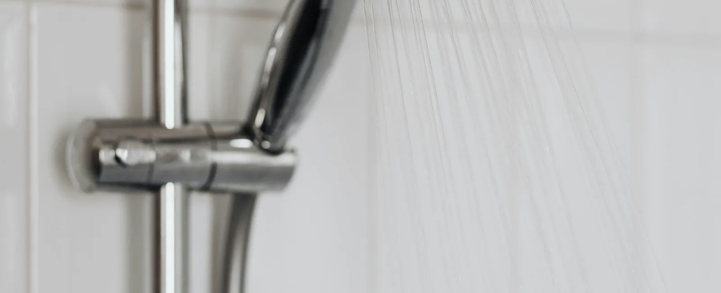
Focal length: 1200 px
Give me the range from the camera to the adjustable holder clamp located at (173,157).
46.5 cm
Need the farther of pixel (332,219) and pixel (149,136) from the camera.
Pixel (332,219)
How far is pixel (111,49) away from the adjustable holder clamp located at (173,157)?
6.2 cm
